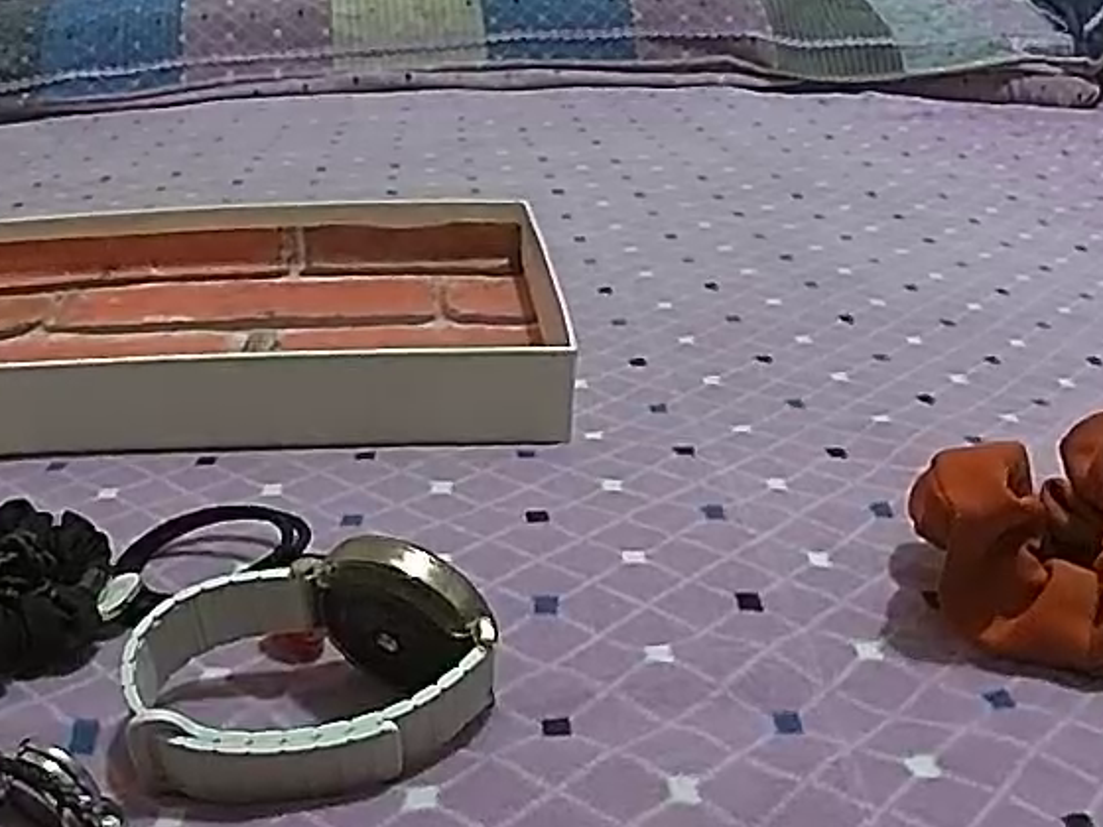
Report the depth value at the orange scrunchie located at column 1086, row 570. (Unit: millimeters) 282 millimeters.
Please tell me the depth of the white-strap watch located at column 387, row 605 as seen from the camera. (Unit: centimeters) 26.1 centimeters.
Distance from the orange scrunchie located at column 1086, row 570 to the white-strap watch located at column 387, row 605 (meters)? 0.171 meters.
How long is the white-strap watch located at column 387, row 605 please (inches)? 3.2 inches.
